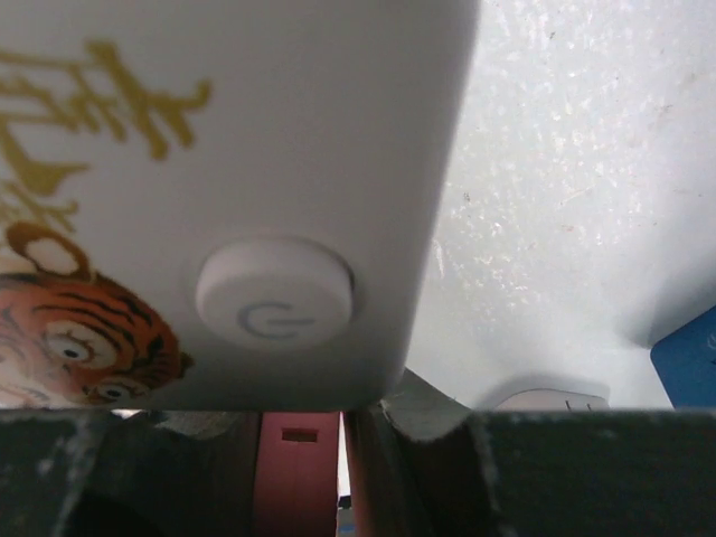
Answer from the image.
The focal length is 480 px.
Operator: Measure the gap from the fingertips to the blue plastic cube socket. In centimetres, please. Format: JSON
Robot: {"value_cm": 15.4}
